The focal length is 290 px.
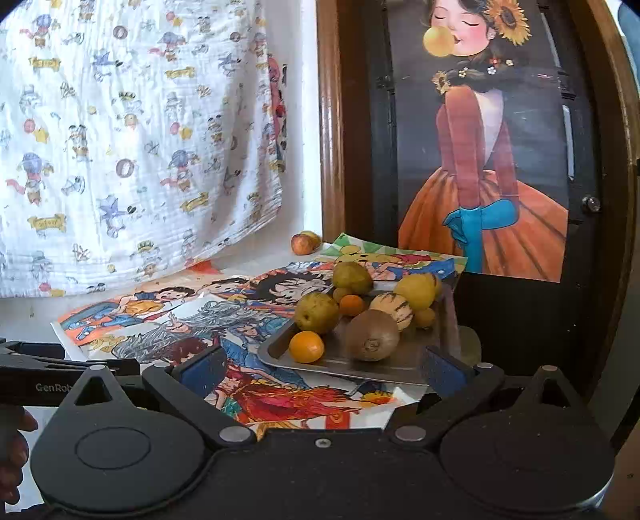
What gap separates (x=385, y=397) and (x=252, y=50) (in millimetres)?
835

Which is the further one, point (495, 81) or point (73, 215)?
point (495, 81)

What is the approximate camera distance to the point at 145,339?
321 millimetres

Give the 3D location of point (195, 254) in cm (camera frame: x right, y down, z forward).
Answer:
(-27.0, -4.6, 59.0)

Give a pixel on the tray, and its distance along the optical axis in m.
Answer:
(400,366), 0.281 m

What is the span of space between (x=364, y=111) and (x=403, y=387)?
3.179ft

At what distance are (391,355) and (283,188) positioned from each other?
26.08 inches

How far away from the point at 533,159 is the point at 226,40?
3.085 feet

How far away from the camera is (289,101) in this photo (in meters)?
0.798

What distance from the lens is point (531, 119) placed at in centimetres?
69.1

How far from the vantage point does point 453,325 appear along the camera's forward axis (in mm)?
327

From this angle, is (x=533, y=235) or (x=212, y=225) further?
(x=533, y=235)

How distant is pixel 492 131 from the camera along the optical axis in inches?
30.27

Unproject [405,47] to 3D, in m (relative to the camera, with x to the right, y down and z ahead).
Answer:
(0.297, -0.824, 0.816)

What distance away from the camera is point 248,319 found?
403mm

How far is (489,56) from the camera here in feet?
2.255

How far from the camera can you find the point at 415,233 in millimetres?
996

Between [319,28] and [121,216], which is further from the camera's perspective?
[319,28]
